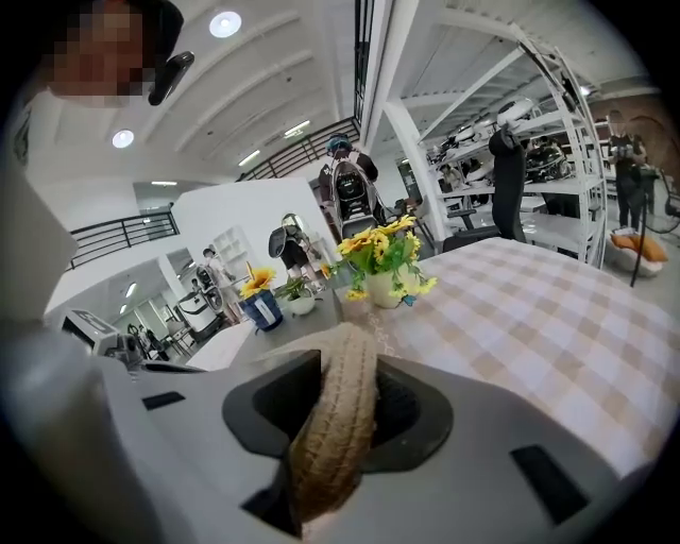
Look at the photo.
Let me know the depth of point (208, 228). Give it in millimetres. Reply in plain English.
Point (208, 228) appears at a camera distance of 3275 mm.
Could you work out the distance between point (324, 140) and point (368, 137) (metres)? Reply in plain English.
Point (324, 140) and point (368, 137) sit about 1.445 m from each other.
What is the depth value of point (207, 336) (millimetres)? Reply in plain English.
The distance between the lens and point (207, 336) is 2830 mm.
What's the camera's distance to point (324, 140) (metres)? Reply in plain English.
Along the camera's viewing axis, point (324, 140) is 3.908 m out.
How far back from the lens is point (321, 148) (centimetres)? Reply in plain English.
Seen from the camera, point (321, 148) lies at a depth of 398.8 cm.
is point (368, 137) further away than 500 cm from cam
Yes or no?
No.
